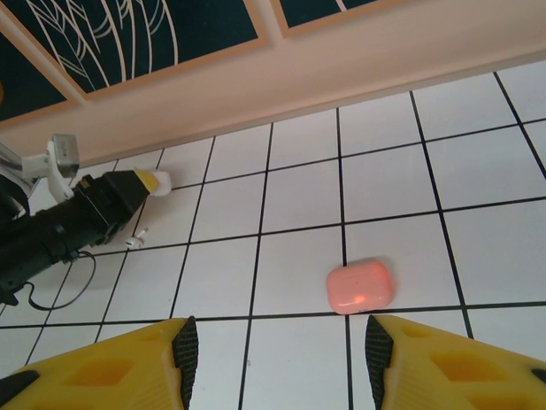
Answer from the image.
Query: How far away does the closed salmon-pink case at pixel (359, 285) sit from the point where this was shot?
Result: approx. 31.8 centimeters
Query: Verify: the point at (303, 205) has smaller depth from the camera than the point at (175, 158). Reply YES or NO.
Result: YES
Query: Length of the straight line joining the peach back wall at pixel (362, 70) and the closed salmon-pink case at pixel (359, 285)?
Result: approx. 32.3 centimeters
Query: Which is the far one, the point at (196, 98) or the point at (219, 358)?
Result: the point at (196, 98)
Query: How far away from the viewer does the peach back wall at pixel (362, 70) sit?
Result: approx. 49.6 centimeters
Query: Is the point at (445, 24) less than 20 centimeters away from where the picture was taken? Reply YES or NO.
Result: NO
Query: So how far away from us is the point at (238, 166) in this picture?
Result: approx. 50.3 centimeters
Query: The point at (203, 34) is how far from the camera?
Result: approx. 47.4 centimeters
